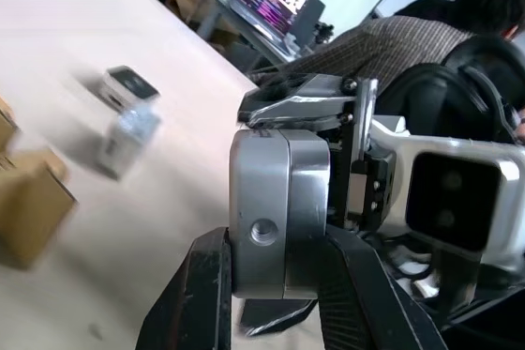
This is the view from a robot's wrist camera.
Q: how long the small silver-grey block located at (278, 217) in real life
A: 0.045 metres.
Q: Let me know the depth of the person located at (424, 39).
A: 0.852 metres.
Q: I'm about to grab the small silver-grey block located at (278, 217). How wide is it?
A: 0.024 metres.
